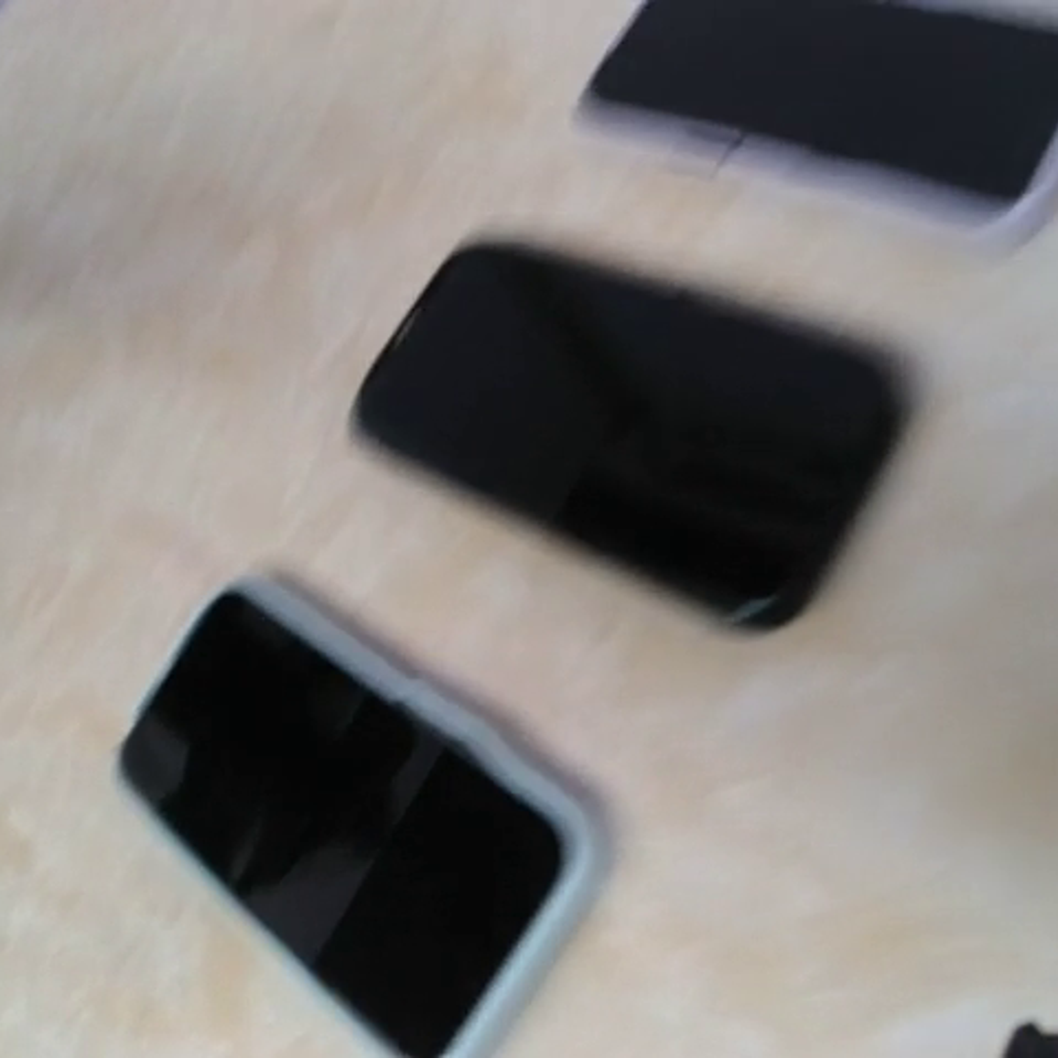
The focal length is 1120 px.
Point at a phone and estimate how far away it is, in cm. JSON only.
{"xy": [417, 860], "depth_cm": 26.7}
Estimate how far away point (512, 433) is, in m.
0.30
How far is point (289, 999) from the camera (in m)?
0.28
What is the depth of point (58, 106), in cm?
54.9
